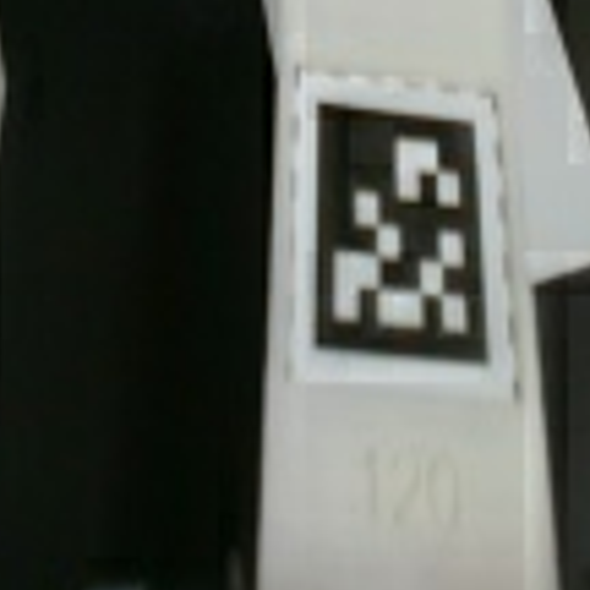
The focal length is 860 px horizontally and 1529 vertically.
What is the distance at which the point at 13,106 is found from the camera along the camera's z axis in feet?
0.46

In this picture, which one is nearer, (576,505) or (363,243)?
(363,243)

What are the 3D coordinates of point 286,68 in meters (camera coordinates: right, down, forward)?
(-0.001, -0.016, 0.107)

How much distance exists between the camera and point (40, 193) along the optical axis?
0.14 metres

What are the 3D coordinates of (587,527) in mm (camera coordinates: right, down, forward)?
(41, 18, 121)

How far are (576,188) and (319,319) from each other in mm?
63

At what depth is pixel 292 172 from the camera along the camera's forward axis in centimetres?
10.1

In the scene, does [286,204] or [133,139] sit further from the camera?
[133,139]

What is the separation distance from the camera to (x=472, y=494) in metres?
0.09

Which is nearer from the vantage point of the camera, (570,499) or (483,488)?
(483,488)

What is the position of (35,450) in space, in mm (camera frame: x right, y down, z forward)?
(-35, 12, 121)

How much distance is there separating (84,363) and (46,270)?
0.01 meters

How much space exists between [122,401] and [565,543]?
0.06 metres

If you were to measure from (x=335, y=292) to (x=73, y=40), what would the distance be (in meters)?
0.07

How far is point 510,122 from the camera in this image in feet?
0.35

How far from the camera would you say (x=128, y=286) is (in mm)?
130

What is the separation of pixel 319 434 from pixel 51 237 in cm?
5.8

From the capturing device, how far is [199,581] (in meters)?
0.12

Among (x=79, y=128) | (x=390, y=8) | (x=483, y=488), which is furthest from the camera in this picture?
(x=79, y=128)

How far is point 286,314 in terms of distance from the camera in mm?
95

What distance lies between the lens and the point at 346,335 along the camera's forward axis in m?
0.10

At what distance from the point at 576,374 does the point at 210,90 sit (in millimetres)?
64

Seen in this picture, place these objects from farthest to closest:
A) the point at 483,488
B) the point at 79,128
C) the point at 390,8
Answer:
the point at 79,128 → the point at 390,8 → the point at 483,488
